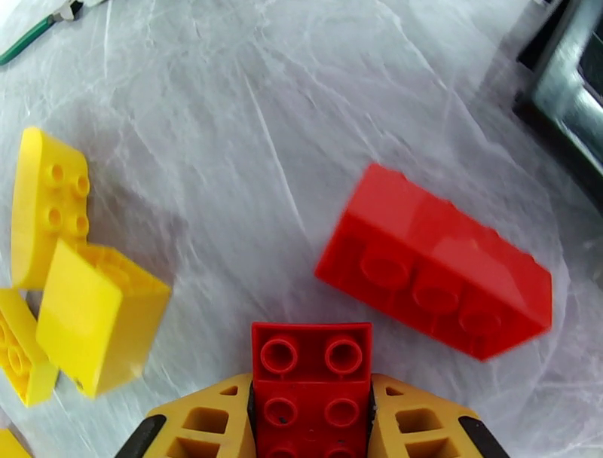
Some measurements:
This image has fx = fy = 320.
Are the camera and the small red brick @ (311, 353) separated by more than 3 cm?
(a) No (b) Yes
(b) Yes
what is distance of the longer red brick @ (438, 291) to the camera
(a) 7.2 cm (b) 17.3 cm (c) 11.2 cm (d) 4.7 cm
(a) 7.2 cm
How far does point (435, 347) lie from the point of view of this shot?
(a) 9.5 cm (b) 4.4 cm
(a) 9.5 cm
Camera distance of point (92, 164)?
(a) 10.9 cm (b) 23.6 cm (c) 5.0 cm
(a) 10.9 cm
